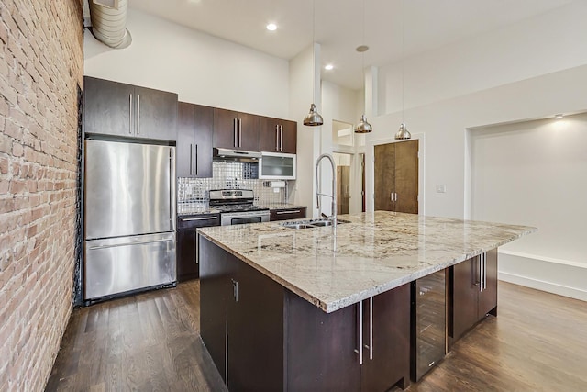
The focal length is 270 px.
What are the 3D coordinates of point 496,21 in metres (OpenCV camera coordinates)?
(2.84, -2.43, 3.78)

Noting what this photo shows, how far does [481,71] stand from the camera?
4.12 meters

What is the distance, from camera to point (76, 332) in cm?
231

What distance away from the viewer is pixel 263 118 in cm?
440

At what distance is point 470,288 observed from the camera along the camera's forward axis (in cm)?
219

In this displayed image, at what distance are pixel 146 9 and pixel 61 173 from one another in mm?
2698

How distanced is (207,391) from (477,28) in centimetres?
538

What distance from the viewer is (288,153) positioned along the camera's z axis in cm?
472

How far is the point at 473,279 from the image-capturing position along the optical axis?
2.21 m

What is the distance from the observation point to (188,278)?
356 centimetres

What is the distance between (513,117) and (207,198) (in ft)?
14.4

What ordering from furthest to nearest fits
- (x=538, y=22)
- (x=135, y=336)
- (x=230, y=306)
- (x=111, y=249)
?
1. (x=538, y=22)
2. (x=111, y=249)
3. (x=135, y=336)
4. (x=230, y=306)

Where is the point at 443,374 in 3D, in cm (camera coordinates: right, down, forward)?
(100, 118, 180)

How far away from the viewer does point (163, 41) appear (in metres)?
3.81

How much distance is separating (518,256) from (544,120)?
1785mm

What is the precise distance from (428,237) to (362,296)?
121 cm

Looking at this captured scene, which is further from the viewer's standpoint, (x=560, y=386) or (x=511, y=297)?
(x=511, y=297)

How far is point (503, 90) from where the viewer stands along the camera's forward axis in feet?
11.9

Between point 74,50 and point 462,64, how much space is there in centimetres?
519

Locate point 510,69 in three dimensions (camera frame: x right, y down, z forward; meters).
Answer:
(3.08, -1.80, 3.85)

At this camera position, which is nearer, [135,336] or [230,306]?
[230,306]

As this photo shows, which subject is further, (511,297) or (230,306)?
(511,297)

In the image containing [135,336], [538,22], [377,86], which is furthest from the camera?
[377,86]
